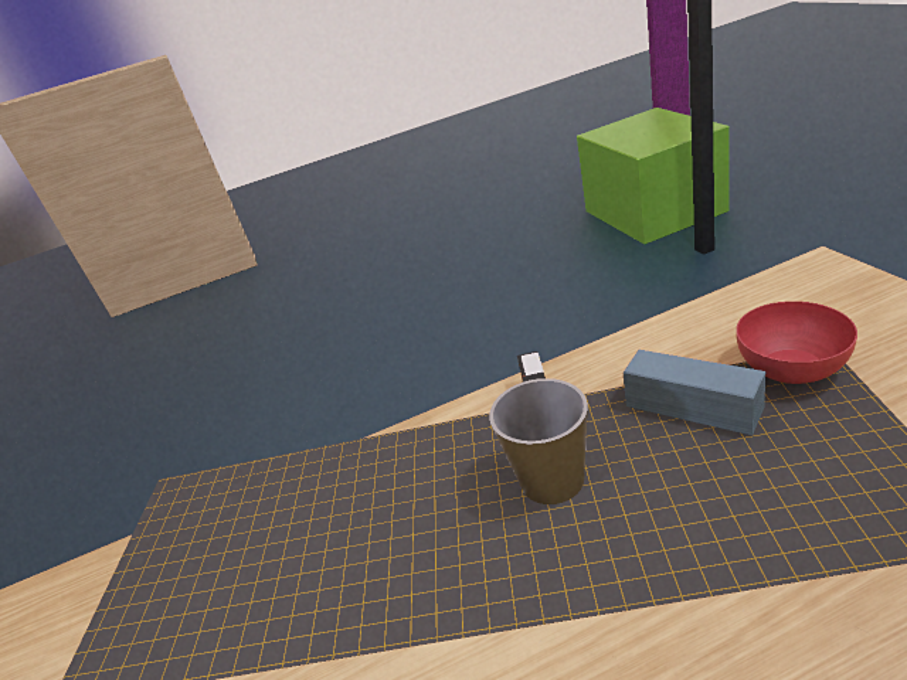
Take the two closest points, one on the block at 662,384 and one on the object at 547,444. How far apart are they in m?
about 0.08 m

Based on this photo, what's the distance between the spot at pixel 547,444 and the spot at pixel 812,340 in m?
about 0.31 m

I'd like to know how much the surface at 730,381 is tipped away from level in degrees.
about 0 degrees

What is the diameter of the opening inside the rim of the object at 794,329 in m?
about 0.09 m

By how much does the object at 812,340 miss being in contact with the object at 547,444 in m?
about 0.17 m

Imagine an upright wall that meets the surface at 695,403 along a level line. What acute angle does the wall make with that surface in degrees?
about 0 degrees

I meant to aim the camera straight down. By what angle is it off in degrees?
about 58 degrees

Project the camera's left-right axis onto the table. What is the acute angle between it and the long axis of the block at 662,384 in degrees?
about 35 degrees

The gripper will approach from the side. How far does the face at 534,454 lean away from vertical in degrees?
about 9 degrees

